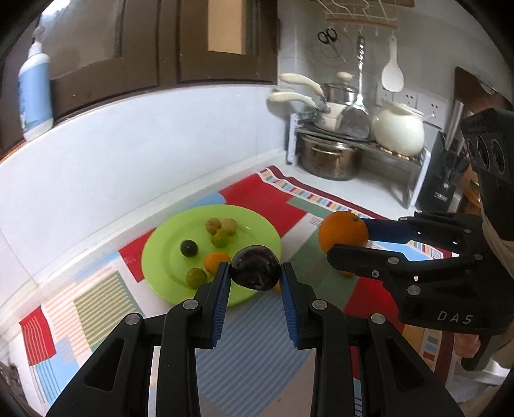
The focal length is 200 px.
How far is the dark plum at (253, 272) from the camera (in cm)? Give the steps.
True size: about 2.7 cm
Opposite edges: (248, 288), (263, 246)
Size in the image = sqrt((263 - 248)^2 + (288 - 246)^2) = 45 px
Distance from the camera = focal length * true size / size in the image = 200 * 2.7 / 45 = 12.0 cm
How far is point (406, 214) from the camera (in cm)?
39.9
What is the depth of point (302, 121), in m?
0.535
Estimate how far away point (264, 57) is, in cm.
44.3
